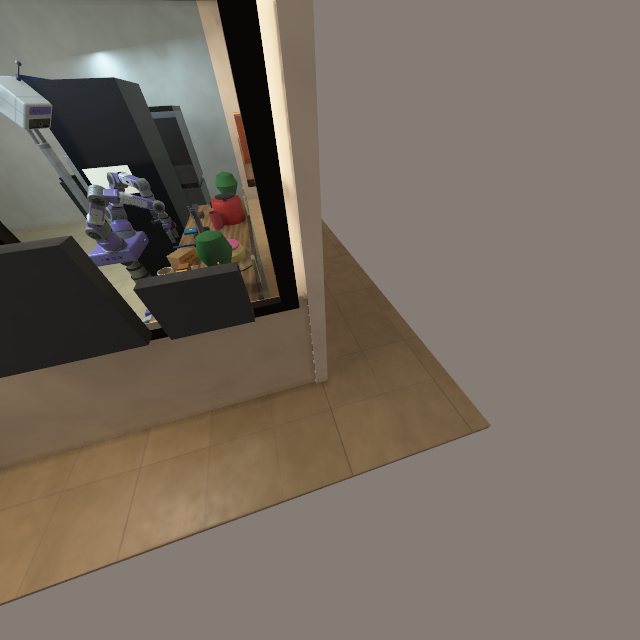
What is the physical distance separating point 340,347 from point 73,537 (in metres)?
2.072

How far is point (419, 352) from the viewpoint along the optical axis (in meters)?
2.092

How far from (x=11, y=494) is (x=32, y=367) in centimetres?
125.0

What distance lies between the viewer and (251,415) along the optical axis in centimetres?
173.5

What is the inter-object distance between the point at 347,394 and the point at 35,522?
80.96 inches

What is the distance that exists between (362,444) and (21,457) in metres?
2.315

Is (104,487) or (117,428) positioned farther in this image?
(117,428)

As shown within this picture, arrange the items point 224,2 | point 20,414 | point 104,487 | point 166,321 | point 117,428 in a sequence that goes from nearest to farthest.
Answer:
point 224,2 → point 166,321 → point 20,414 → point 104,487 → point 117,428

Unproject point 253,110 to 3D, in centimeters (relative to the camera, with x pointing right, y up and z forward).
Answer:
(-21.2, 66.8, 71.7)

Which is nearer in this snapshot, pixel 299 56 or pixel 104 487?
pixel 299 56

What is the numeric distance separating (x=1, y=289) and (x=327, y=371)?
1766 millimetres

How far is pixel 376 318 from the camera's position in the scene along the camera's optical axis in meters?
2.441

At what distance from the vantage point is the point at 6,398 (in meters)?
1.182

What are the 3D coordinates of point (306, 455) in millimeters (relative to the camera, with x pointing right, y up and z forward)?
(-91, -916, 1521)

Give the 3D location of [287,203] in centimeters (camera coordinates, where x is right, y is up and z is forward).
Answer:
(-17.3, 62.1, 119.9)

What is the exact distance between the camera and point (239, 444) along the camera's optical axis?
158.9 cm

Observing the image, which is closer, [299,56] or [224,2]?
[224,2]

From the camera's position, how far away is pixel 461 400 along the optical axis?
174.6 centimetres

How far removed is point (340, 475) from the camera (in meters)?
1.431

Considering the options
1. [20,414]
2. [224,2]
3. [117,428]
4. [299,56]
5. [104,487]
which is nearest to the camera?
[224,2]

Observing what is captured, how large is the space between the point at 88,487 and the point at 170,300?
1.525 meters

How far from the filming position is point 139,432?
1680mm

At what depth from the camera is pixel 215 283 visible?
0.953 meters
